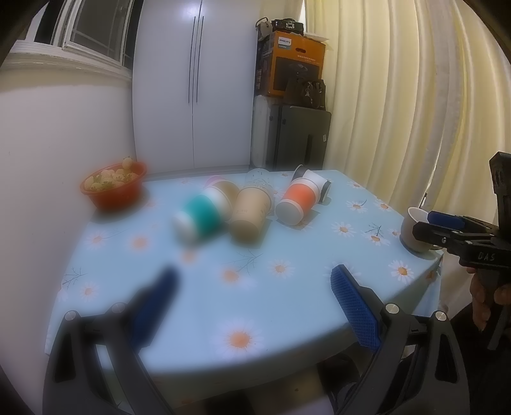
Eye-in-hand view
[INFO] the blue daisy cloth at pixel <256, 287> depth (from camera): 10.1 inches
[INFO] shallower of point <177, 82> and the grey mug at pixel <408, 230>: The grey mug at pixel <408, 230>
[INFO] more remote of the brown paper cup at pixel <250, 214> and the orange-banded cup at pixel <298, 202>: The orange-banded cup
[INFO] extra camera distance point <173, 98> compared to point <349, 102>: 8.5 inches
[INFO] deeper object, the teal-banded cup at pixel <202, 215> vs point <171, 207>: Point <171, 207>
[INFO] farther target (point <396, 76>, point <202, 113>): Point <202, 113>
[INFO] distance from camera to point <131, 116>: 48.9 inches
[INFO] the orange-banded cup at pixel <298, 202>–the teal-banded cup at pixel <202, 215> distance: 6.9 inches
